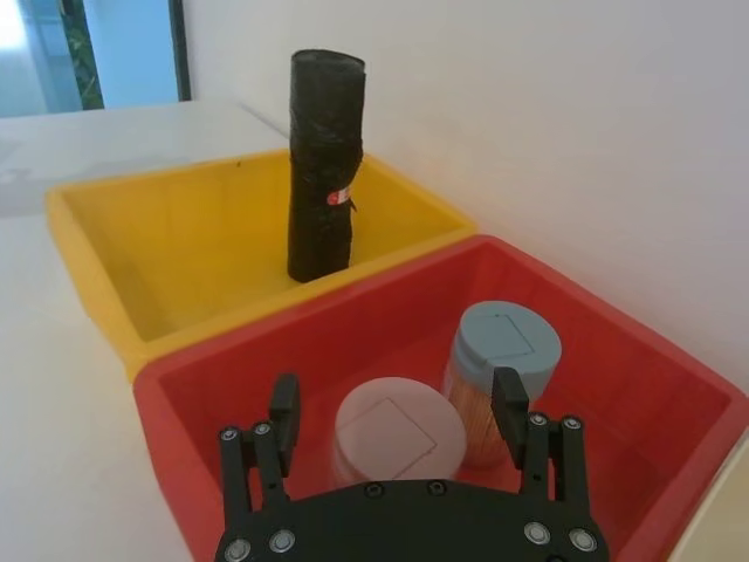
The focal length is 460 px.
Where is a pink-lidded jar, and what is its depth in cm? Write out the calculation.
Location: (385, 434)
Opposite edges: (334, 431), (463, 425)
Apparent size = √((463 − 334)² + (431 − 425)²) = 129 px
Actual size ≈ 4.9 cm
Depth = focal length × actual size / apparent size = 460 × 4.9 / 129 = 17.5 cm
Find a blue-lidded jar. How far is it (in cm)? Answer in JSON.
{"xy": [506, 345], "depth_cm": 21.6}
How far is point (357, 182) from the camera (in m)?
0.406
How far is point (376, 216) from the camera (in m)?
0.397
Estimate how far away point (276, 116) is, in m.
0.615
